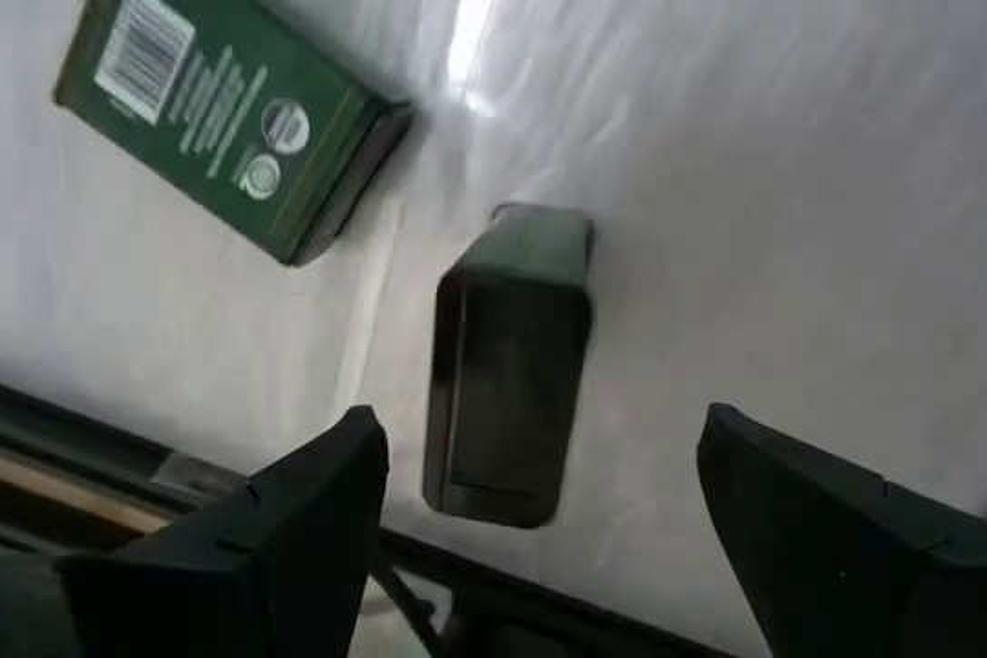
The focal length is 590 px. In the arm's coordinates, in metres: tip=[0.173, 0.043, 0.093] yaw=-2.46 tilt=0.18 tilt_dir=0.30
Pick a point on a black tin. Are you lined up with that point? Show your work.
Black tin: pixel (509, 368)
Going straight down, the gripper lands at: (545, 409)
Offset right in the image ≈ -0.008 m
Offset up in the image ≈ 0.009 m
Image right, in the arm's axes = (cos(yaw), sin(yaw)) = (cos(-2.46), sin(-2.46)) = (-0.777, -0.630)
Image up, in the arm's axes = (-sin(yaw), cos(yaw)) = (0.630, -0.777)
Move = offset right · image right + offset up · image up = -0.008 · (-0.777, -0.630) + 0.009 · (0.630, -0.777) = (0.012, -0.002) m
Target = tip + move = (0.173, 0.043) + (0.012, -0.002) = (0.185, 0.041) m
Length of the move = √(0.012² + (-0.002)²) = 0.012 m
Lined up (within 0.02 m)? 0.012 < 0.02, so yes
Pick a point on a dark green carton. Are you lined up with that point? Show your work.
Dark green carton: pixel (227, 117)
Going straight down, the gripper lands at: (545, 409)
Offset right in the image ≈ -0.096 m
Offset up in the image ≈ 0.063 m
Image right, in the arm's axes = (cos(yaw), sin(yaw)) = (cos(-2.46), sin(-2.46)) = (-0.777, -0.630)
Image up, in the arm's axes = (-sin(yaw), cos(yaw)) = (0.630, -0.777)
Move = offset right · image right + offset up · image up = -0.096 · (-0.777, -0.630) + 0.063 · (0.630, -0.777) = (0.114, 0.012) m
Target = tip + move = (0.173, 0.043) + (0.114, 0.012) = (0.287, 0.055) m
Length of the move = √(0.114² + 0.012²) = 0.115 m
Lined up (within 0.02 m)? 0.115 ≥ 0.02, so no
